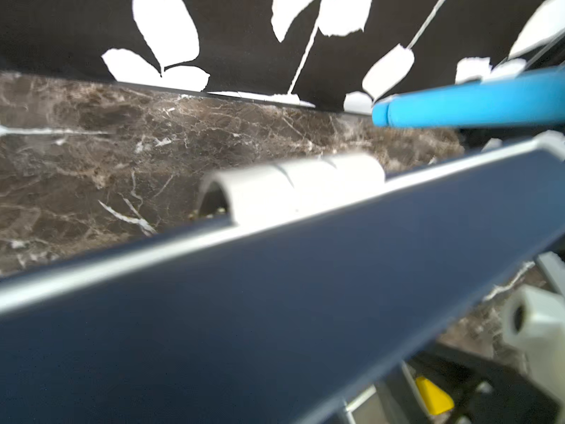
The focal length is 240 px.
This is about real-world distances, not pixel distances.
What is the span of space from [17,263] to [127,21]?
27.5 centimetres

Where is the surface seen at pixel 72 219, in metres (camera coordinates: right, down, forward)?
(-0.206, 0.007, 0.233)

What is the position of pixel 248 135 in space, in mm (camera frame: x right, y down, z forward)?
(-50, -106, 346)

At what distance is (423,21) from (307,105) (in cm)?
20.3

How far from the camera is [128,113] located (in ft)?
0.989

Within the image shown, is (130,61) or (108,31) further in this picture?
(130,61)

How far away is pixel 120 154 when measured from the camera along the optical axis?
0.276 metres

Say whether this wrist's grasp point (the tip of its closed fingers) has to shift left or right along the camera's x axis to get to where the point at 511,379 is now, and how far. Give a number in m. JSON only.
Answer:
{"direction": "right", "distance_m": 0.103}

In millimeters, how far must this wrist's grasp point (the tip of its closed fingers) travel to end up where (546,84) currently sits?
222

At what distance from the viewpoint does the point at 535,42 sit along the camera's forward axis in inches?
16.27

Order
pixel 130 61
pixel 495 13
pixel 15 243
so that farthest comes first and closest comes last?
pixel 495 13 > pixel 130 61 > pixel 15 243

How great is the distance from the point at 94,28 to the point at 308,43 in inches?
10.90

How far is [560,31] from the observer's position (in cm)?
40.4

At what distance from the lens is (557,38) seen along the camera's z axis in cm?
41.4

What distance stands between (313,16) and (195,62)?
0.176 metres

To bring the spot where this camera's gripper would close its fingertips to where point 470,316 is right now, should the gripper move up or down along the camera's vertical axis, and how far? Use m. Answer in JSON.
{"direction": "down", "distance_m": 0.086}

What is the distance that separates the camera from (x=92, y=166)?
0.261 meters

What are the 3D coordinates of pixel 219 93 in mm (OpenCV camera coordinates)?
(-104, -184, 388)

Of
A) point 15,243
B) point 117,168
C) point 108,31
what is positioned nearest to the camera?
point 15,243

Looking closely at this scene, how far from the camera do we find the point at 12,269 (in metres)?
0.204

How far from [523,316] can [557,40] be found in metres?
0.566

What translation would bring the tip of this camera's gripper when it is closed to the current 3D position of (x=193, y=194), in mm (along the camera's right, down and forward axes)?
(-106, -68, 186)

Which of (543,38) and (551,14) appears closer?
(551,14)

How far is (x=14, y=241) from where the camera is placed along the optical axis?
0.697ft

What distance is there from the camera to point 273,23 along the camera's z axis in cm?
31.4

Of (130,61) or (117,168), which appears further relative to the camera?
(130,61)

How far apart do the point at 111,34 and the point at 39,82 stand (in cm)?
10.1
